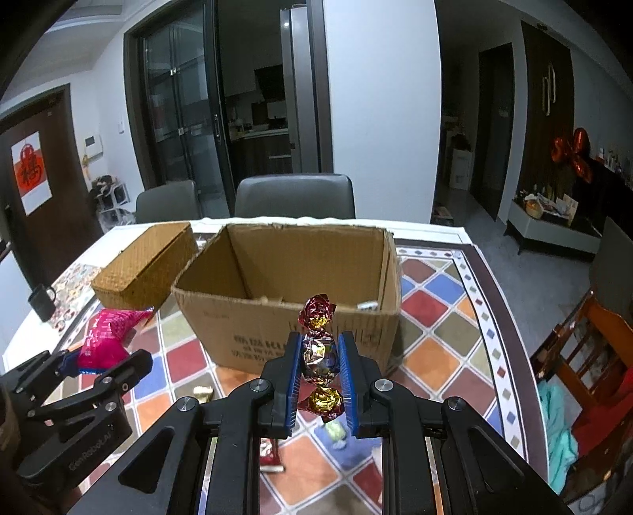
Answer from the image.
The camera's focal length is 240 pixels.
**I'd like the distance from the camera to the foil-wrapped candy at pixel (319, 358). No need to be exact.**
About 4 in

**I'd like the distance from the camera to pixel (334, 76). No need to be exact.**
About 37 in

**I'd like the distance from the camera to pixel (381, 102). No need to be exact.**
About 39 in

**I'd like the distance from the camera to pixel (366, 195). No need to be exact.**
About 53 in

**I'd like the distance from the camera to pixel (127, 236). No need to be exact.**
About 29 in

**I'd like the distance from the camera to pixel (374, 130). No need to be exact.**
About 44 in

